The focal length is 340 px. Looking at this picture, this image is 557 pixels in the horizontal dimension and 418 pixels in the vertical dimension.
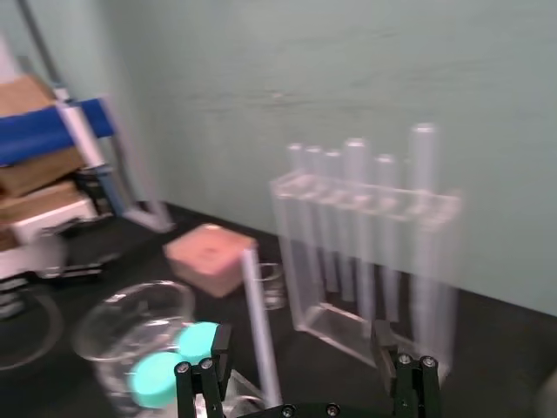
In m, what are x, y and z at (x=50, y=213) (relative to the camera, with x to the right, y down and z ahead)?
(-1.050, -0.003, 1.544)

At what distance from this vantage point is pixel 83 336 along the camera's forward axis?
281 millimetres

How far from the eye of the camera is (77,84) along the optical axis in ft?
5.115

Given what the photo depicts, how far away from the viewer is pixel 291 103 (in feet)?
2.629

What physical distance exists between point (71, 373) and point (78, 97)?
1.600 m

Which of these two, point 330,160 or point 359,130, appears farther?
point 359,130

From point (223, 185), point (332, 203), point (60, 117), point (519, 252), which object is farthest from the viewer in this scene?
point (223, 185)

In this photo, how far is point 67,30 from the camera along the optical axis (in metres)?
1.384

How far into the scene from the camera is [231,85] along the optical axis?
2.978 ft

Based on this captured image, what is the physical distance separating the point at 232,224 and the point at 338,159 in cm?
44.0

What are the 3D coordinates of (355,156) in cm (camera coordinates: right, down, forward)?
(5.4, -4.3, 25.4)

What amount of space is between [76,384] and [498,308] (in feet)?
1.589

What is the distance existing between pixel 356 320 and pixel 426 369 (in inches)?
10.33

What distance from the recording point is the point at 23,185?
1587 mm

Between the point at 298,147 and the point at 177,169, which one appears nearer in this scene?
the point at 298,147

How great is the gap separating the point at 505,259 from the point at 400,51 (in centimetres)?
42.7

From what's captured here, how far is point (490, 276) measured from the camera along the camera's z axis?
671 millimetres

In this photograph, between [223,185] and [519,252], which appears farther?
[223,185]

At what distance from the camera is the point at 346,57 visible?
66.2cm

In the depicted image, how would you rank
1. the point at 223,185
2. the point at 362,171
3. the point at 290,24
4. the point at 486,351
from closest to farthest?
1. the point at 362,171
2. the point at 486,351
3. the point at 290,24
4. the point at 223,185

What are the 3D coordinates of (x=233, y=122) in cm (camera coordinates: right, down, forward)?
(-13.6, -26.0, 96.6)

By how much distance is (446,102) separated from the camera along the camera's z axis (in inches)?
22.91

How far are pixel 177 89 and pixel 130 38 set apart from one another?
0.260 metres
